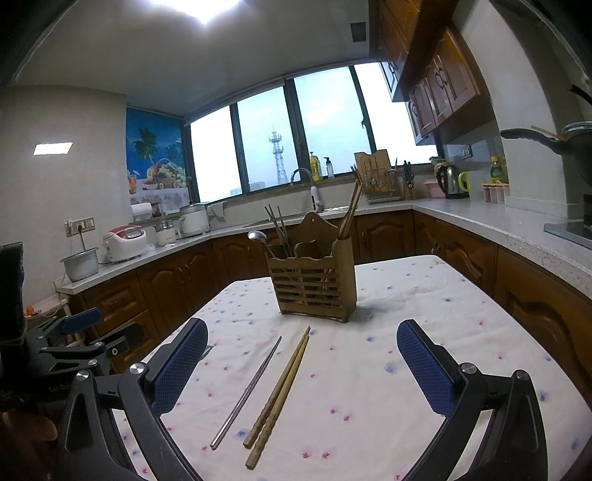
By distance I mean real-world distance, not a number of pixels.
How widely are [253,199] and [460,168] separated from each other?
72.97 inches

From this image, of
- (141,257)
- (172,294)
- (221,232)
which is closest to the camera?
(141,257)

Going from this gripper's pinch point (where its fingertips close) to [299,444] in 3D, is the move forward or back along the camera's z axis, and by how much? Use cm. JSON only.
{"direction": "forward", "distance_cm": 2.9}

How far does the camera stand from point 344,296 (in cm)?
36.9

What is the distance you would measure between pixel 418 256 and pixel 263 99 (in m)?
2.223

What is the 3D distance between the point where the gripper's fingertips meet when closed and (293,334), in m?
0.253

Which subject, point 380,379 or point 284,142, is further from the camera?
point 284,142

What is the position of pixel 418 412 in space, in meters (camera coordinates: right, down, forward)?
(0.117, 0.157, 0.160)

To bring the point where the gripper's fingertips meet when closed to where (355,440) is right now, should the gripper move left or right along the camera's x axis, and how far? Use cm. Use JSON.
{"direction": "right", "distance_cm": 4.9}

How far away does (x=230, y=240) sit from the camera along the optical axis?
1593mm

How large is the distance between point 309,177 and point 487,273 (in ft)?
5.526

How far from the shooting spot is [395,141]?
1.748 metres

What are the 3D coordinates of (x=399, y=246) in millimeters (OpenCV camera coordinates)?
(612, -38, 1308)

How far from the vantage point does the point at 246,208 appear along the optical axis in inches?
82.71

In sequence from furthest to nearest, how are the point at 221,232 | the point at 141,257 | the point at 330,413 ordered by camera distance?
the point at 221,232 → the point at 141,257 → the point at 330,413

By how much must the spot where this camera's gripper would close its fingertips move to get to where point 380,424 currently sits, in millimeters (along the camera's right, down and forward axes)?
(76, 128, 34)

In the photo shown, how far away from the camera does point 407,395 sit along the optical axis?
7.39 inches

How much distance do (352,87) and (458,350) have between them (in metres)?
2.295

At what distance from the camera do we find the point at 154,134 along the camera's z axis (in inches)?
68.66

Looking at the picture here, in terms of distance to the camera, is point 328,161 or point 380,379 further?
point 328,161

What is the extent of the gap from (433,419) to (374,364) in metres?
0.113

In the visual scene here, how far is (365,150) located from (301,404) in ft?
6.793

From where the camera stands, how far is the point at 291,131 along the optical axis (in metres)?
1.988

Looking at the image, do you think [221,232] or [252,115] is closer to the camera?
[221,232]

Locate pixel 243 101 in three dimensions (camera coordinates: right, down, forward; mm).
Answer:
(-609, -1635, 2008)

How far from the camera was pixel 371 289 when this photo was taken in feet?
1.527

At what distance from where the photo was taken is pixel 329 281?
0.366 metres
